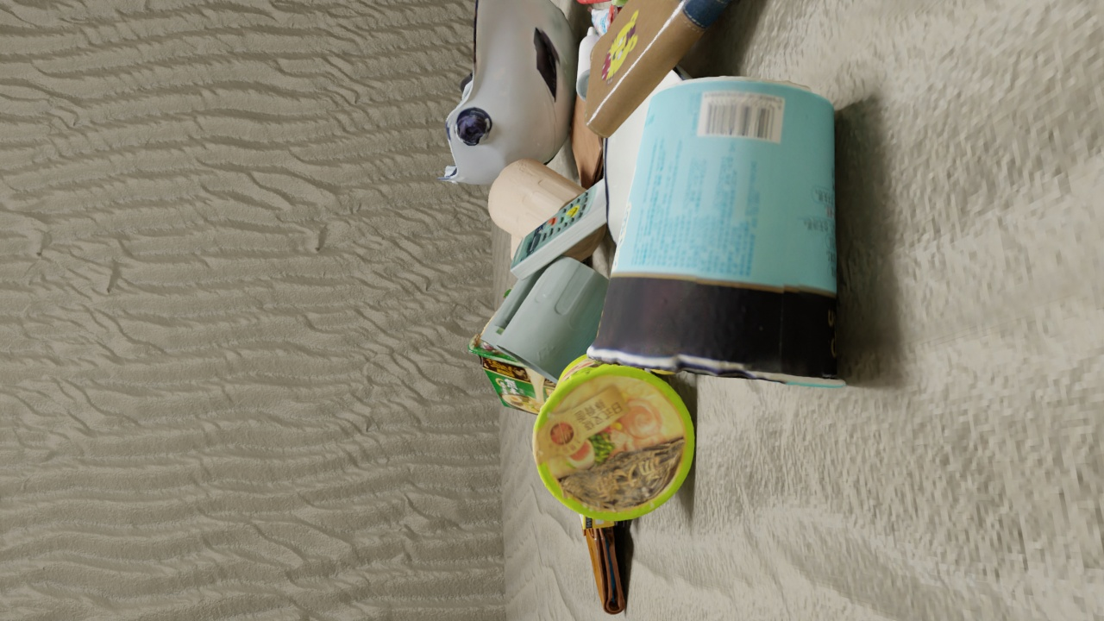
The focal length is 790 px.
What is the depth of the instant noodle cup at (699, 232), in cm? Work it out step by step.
Edges: (719, 77), (719, 377)
Actual size ≈ 13.1 cm
Size in pixels = 377 − 77 = 300 px
Depth = focal length × actual size ÷ size in pixels = 790 × 13.1 ÷ 300 = 34.5 cm
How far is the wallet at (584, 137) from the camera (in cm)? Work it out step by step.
Edges: (582, 98), (582, 187)
Actual size ≈ 9.6 cm
Size in pixels = 187 − 98 = 89 px
Depth = focal length × actual size ÷ size in pixels = 790 × 9.6 ÷ 89 = 85.2 cm
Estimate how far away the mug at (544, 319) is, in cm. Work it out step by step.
Edges: (582, 263), (521, 364)
Actual size ≈ 11.3 cm
Size in pixels = √((582 − 521)² + (364 − 263)²) = 118 px
Depth = focal length × actual size ÷ size in pixels = 790 × 11.3 ÷ 118 = 75.7 cm
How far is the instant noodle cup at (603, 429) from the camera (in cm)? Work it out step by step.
Edges: (612, 364), (612, 522)
Actual size ≈ 12.0 cm
Size in pixels = 522 − 364 = 158 px
Depth = focal length × actual size ÷ size in pixels = 790 × 12.0 ÷ 158 = 60.0 cm
